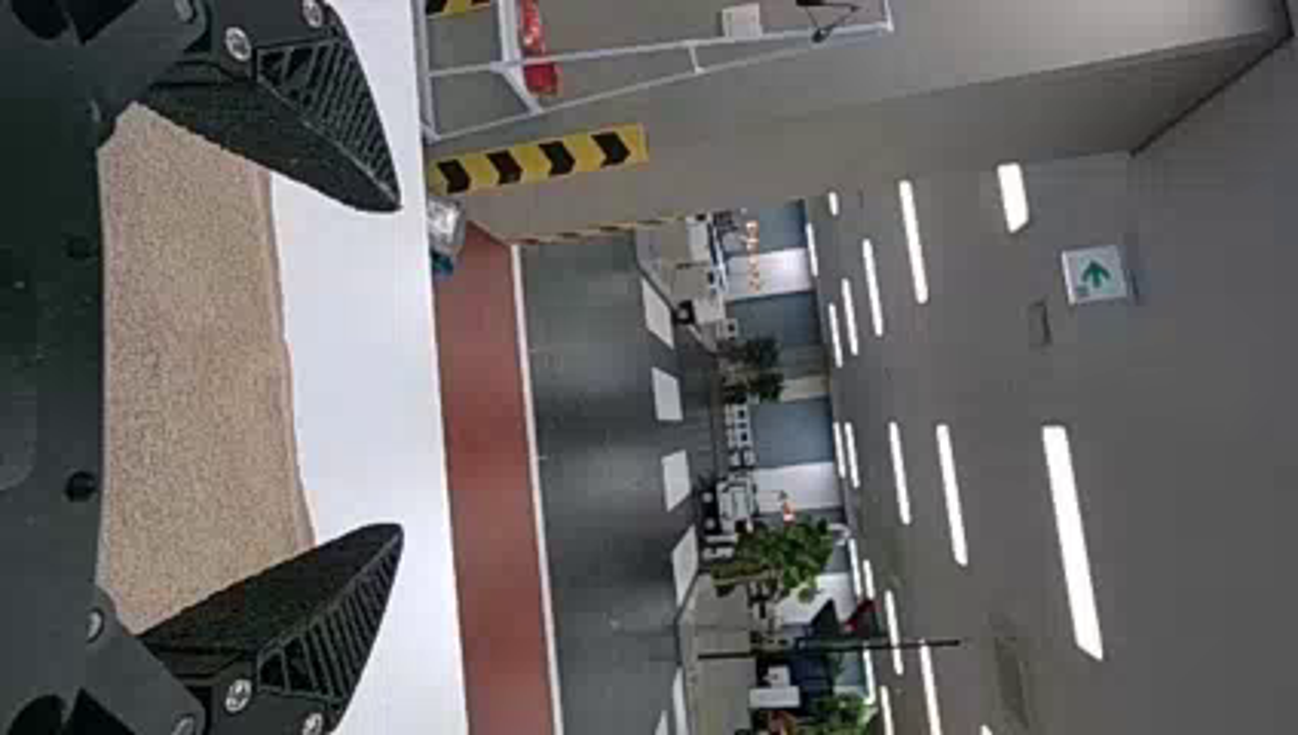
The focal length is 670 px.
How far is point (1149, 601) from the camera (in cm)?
302.0
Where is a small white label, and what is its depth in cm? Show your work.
Location: (1097, 283)
Edges: (1092, 250), (1098, 299)
Span in the image = sqrt((1098 - 1092)^2 + (299 - 250)^2) = 49 px
True span: about 20.8 cm
Distance = focal length * true span / span in the image = 670 * 20.8 / 49 = 284.4 cm
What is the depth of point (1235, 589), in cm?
243.9
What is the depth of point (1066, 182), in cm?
327.3
